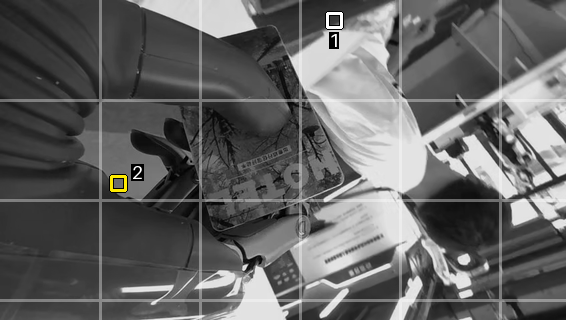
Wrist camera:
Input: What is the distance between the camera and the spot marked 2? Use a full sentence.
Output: The spot marked 2 lies at roughly 207.9 cm from the camera.
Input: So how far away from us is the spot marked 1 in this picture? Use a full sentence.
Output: Seen from the camera, the spot marked 1 lies at a depth of 28.9 cm.
